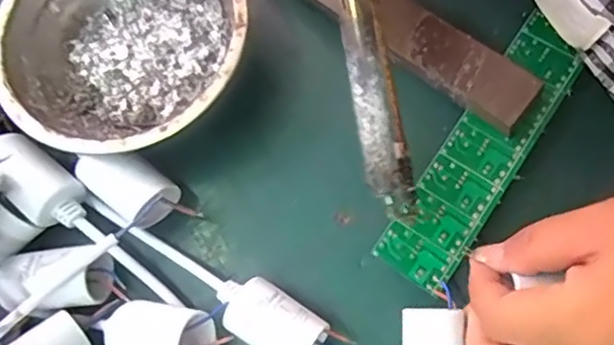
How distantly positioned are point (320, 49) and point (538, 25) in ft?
0.394

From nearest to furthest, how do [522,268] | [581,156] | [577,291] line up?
[577,291]
[522,268]
[581,156]

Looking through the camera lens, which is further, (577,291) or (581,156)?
(581,156)

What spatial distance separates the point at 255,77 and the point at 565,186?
17.7 centimetres

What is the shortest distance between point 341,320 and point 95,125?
0.549ft

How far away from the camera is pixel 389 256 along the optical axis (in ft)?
0.929

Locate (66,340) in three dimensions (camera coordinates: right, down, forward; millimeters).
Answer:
(-107, 76, 295)

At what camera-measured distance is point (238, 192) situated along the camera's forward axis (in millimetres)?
320

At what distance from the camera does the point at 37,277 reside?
0.299 meters

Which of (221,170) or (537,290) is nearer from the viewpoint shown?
(537,290)

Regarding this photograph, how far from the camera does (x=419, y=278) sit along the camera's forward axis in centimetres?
27.6

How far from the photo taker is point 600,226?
22.3 centimetres

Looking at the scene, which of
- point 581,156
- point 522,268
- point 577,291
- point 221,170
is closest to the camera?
point 577,291

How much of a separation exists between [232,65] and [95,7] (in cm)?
10.7

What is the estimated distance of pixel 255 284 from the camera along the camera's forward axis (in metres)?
0.286

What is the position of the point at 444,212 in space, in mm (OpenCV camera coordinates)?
(68, 20, 281)

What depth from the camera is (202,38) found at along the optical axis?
338 millimetres

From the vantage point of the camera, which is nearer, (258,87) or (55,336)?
(55,336)

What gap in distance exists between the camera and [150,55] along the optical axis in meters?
0.333

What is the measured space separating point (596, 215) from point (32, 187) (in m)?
0.258

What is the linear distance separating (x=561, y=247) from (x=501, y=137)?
7.2 cm

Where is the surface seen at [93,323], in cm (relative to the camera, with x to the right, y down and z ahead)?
(-10.0, 7.2, 30.9)

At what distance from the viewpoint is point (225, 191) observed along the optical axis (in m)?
0.322
